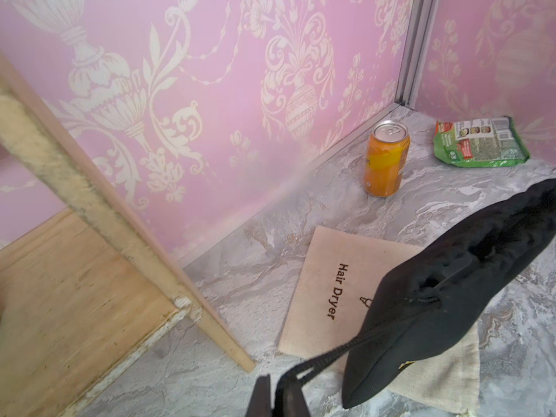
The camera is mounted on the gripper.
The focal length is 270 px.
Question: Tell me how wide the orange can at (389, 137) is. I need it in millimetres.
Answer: The orange can at (389, 137): about 61 millimetres.

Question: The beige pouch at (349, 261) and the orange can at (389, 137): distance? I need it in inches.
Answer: That's roughly 7.6 inches.

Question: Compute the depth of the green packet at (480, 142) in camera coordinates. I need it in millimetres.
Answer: I'd estimate 516 millimetres.

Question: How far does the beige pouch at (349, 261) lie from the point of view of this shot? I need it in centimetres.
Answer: I'd estimate 44.2 centimetres.

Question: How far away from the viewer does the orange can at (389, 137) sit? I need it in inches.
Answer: 16.8 inches from the camera.

